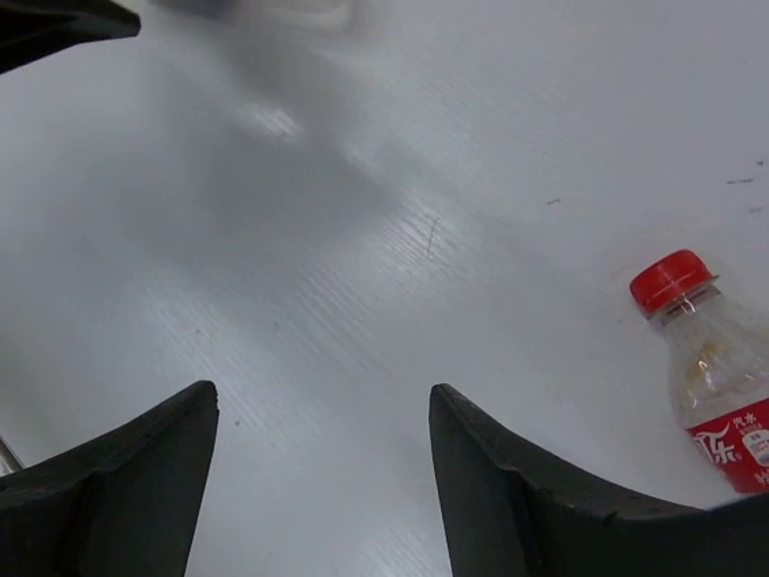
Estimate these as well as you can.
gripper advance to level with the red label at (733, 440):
2 centimeters
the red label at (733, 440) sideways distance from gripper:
16 centimeters to the right
